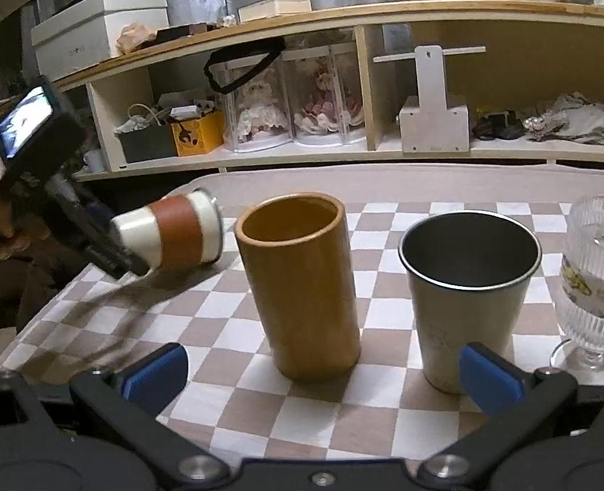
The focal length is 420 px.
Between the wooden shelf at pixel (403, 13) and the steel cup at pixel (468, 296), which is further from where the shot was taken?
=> the wooden shelf
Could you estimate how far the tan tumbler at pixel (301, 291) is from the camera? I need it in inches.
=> 10.1 inches
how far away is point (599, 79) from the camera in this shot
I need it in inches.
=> 30.7 inches
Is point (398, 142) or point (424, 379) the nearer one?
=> point (424, 379)
